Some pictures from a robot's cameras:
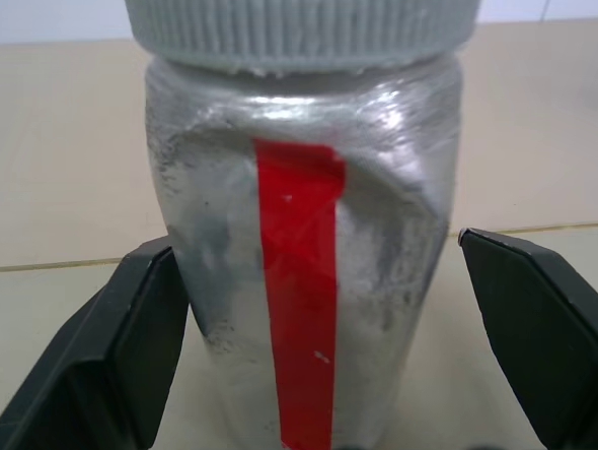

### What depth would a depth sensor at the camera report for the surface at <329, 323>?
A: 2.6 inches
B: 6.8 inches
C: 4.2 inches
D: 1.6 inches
A

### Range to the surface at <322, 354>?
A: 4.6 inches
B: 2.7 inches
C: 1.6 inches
B

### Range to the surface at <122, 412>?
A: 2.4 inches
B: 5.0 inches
A

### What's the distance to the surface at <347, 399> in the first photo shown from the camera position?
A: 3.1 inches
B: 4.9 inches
A

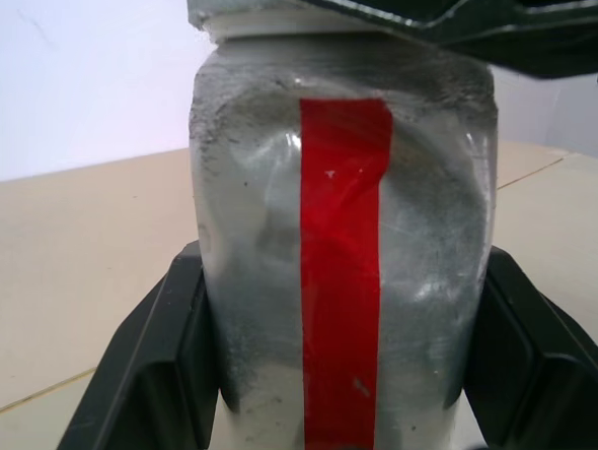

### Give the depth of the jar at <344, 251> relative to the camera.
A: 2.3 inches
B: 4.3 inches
A

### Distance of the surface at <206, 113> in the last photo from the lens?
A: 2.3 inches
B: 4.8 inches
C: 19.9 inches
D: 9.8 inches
A

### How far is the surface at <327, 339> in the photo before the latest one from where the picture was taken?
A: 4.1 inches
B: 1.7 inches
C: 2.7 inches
C

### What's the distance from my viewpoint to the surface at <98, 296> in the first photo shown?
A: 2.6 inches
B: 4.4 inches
A

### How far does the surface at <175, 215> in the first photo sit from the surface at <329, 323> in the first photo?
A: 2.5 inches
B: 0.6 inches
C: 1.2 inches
C

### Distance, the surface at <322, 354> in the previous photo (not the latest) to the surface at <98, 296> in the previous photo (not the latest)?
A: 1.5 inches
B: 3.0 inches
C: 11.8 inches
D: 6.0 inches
A

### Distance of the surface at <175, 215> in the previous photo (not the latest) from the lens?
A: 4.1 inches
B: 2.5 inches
B

